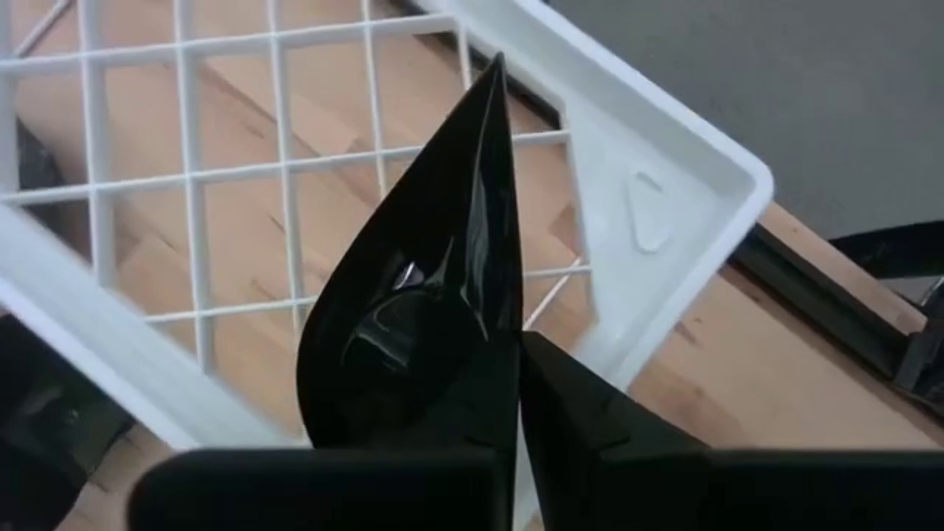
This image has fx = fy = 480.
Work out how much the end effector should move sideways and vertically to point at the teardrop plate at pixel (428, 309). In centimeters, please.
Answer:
2.0 centimetres left; 0.8 centimetres up.
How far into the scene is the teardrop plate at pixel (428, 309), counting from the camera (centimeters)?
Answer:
11.0 centimetres.
